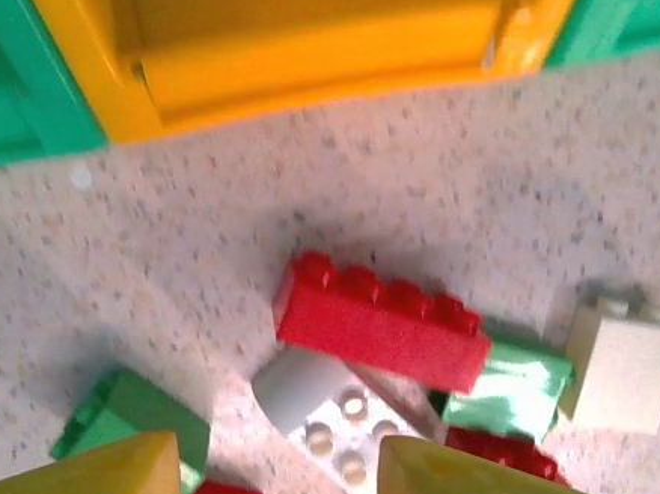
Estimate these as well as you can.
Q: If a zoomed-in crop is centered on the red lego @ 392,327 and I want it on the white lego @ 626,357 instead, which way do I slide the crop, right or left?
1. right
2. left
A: 1
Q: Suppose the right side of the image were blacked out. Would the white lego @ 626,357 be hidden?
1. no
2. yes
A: 2
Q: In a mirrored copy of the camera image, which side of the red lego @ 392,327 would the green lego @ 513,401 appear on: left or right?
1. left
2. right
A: 1
